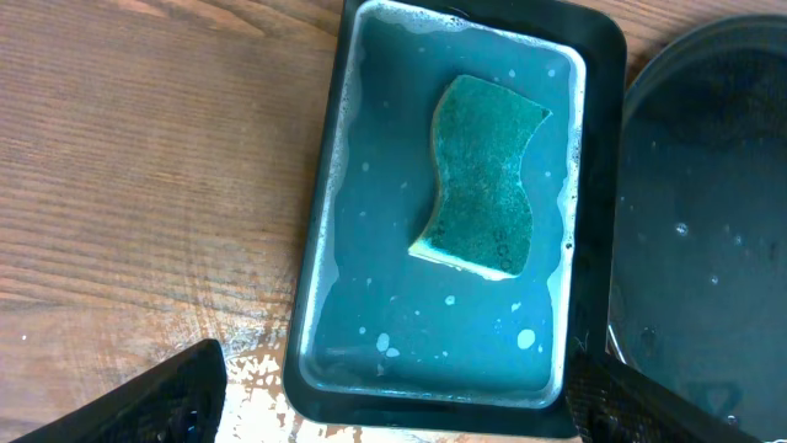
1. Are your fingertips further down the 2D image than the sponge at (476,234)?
Yes.
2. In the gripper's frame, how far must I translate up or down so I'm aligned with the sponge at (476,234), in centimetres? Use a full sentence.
For the arm to point straight at the sponge at (476,234), its up/down shift in the gripper's frame is 4.1 centimetres down.
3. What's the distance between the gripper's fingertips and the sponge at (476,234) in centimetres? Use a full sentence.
Measured from the fingertips, the sponge at (476,234) is 15.7 centimetres away.
